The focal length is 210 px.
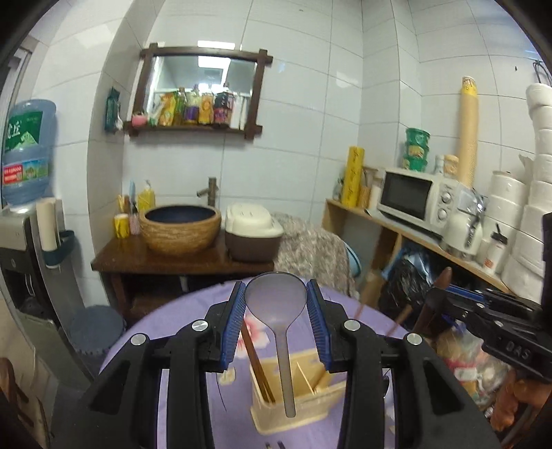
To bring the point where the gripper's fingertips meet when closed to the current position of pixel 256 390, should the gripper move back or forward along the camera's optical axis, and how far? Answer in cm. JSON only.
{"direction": "forward", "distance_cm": 6.8}

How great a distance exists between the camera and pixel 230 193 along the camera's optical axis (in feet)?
3.870

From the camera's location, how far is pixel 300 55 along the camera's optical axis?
0.993m

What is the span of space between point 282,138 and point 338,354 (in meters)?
1.250

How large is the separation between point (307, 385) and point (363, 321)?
363 mm

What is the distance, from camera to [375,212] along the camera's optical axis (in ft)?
3.494

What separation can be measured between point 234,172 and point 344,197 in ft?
2.174

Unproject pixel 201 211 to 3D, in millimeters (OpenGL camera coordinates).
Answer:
(-375, 101, -1011)

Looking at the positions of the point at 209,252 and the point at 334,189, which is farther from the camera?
the point at 334,189

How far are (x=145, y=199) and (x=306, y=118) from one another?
1046mm

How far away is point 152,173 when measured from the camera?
99.0 cm

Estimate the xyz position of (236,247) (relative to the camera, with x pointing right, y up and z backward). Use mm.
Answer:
(-151, -61, -794)

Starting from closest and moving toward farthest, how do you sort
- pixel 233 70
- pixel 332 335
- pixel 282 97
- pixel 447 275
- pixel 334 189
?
pixel 332 335 → pixel 447 275 → pixel 233 70 → pixel 282 97 → pixel 334 189

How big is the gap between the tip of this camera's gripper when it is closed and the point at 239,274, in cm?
72.3

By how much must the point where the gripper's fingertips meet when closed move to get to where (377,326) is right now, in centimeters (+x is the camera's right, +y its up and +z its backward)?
(28.9, -23.6, -38.2)

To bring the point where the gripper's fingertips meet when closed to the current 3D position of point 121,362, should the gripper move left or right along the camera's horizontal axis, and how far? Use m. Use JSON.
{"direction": "left", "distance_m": 0.053}

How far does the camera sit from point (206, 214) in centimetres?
99.5

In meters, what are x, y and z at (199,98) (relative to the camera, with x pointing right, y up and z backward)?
(-0.392, 0.678, -0.877)

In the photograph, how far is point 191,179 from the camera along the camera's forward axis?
1.078 m

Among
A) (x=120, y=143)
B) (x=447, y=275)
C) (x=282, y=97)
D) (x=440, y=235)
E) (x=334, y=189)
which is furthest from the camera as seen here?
(x=334, y=189)

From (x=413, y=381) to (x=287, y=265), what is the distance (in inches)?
33.60

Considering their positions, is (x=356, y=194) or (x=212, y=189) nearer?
(x=212, y=189)

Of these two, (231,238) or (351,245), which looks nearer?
(231,238)

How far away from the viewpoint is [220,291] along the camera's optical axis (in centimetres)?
58.2

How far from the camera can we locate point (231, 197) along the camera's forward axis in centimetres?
118.9

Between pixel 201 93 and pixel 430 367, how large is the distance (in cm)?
120.9

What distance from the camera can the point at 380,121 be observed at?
1.089 metres
